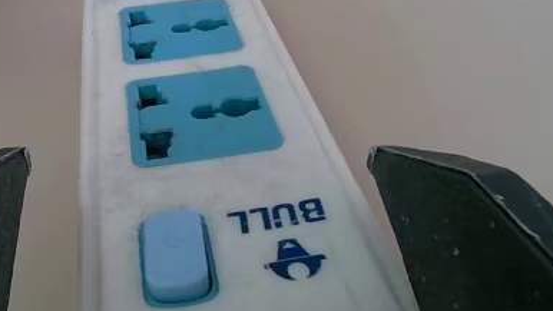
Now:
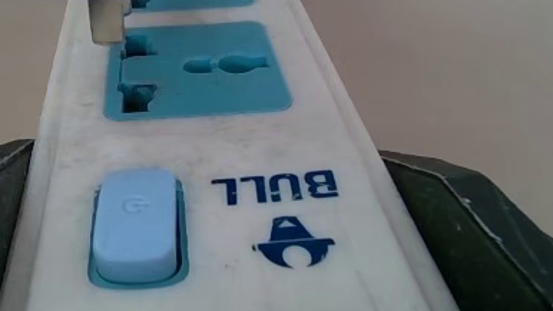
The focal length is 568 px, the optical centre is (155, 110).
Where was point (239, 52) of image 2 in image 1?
moved
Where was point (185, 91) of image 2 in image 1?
moved
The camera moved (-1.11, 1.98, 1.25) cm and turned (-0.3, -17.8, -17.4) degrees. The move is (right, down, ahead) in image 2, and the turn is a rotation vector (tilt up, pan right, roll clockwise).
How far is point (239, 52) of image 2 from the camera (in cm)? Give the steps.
In image 1: it moved, so can't triangulate
Depth by eye ≈ 11.2 cm
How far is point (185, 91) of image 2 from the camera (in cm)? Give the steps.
In image 1: it moved, so can't triangulate
Depth by eye ≈ 10.2 cm
